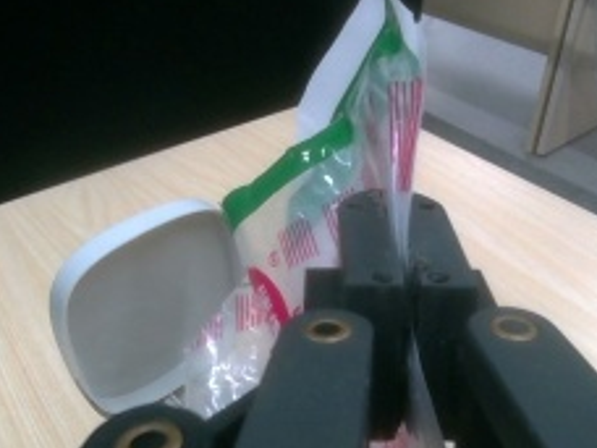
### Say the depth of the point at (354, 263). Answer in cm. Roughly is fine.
I'd estimate 8 cm.

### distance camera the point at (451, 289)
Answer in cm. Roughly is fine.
About 8 cm from the camera.

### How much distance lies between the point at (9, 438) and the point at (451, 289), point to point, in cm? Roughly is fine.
About 34 cm, straight-line.

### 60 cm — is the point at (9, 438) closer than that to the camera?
Yes.

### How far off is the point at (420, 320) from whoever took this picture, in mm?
I'd say 78 mm.

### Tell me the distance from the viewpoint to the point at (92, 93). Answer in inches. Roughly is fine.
It's roughly 35 in from the lens.

